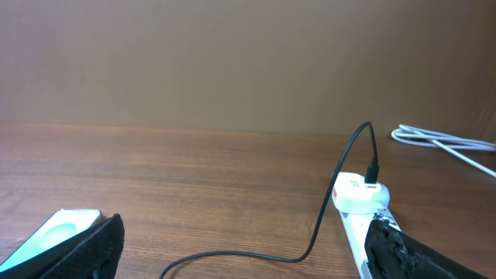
(1) is the phone near [71, 221] left of the jaws
(yes/no)
Solution: Yes.
(2) How far is the phone near [71, 221] in front of your fingers, counting only the gripper's forward direction? Use a full sentence.
Solution: The forward distance from the fingertips along the gripper's axis to the phone near [71, 221] is 19.0 centimeters.
